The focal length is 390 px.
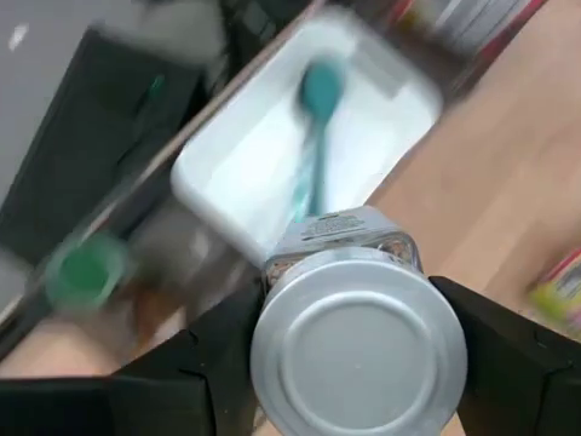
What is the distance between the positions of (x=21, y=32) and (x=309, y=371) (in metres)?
1.595

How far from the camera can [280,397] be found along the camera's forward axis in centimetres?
7.5

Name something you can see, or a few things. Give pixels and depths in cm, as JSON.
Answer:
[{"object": "silver metal lid", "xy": [357, 351], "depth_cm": 7.3}]

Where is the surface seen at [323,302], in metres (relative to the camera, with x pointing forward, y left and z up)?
(0.073, -0.006, -0.016)

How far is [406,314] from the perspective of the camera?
72mm

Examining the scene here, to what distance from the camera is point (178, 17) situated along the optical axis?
4.315 ft

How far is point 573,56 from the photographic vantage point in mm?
441

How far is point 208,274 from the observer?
371mm

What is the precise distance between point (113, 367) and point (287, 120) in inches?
11.03

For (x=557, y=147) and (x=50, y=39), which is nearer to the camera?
(x=557, y=147)

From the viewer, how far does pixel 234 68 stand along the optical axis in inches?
40.83

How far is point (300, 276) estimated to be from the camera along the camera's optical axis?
0.075m

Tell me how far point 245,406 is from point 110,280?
210 millimetres

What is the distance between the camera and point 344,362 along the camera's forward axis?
73 mm

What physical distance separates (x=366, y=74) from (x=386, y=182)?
0.110m

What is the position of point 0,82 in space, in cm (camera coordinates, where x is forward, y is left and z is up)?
(124.2, 89.3, 41.6)

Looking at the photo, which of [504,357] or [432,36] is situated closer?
[504,357]

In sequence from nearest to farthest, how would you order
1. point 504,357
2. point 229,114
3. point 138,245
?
point 504,357, point 229,114, point 138,245
